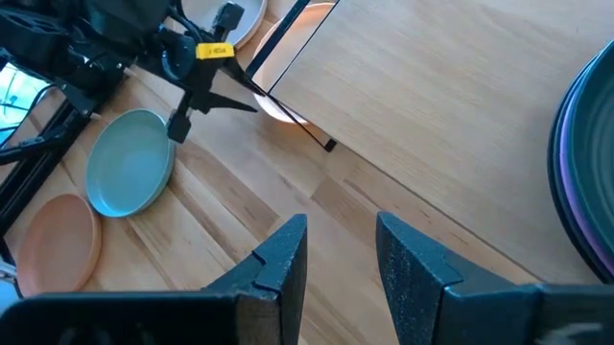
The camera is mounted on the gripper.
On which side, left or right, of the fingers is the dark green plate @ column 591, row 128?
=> right
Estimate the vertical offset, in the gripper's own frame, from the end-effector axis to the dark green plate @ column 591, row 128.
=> up by 21 millimeters
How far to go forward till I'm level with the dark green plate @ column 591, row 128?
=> 62 millimeters
